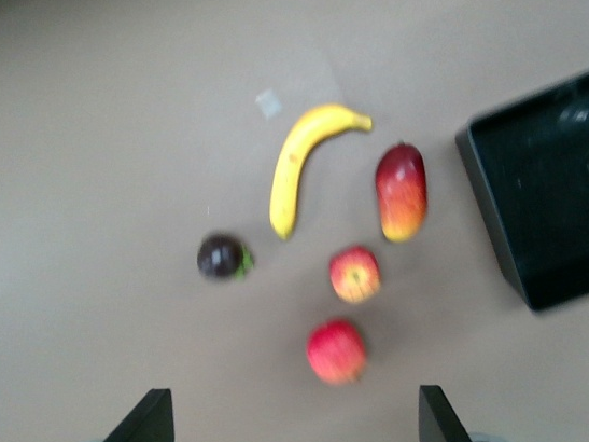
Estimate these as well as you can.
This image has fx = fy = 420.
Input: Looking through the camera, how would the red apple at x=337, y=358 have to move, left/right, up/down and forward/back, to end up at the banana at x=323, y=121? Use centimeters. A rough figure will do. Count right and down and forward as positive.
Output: -2, -30, -3
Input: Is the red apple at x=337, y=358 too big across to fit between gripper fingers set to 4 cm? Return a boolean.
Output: true
